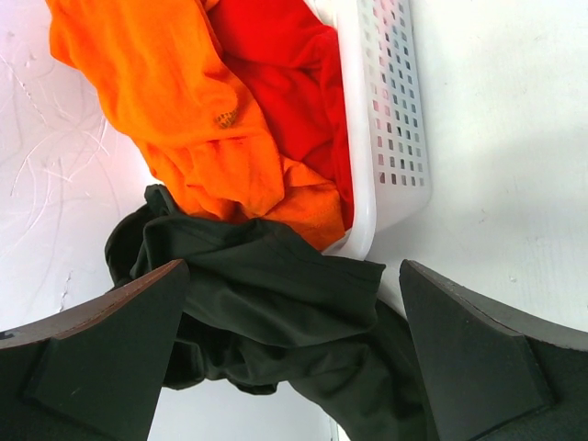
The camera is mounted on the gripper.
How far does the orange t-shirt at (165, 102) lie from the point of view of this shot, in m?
0.202 meters, roughly.
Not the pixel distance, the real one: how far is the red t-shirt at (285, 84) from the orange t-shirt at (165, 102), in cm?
approx 6.8 centimeters
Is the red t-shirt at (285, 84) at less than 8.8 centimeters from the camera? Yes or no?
no
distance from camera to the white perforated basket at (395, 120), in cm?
It's roughly 22.4 centimeters from the lens.
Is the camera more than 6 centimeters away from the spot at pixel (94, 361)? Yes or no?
yes
